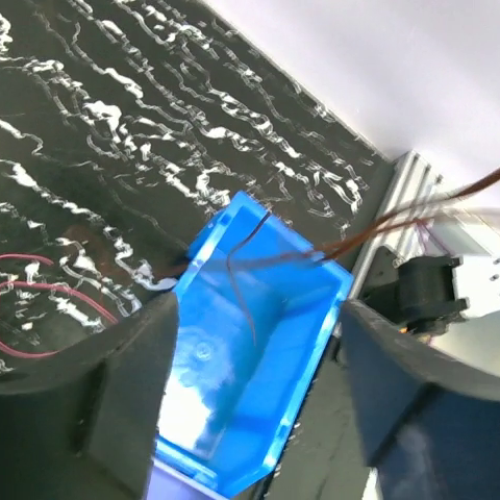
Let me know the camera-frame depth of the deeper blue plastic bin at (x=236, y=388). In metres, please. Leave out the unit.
0.451
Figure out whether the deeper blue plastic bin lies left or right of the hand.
left
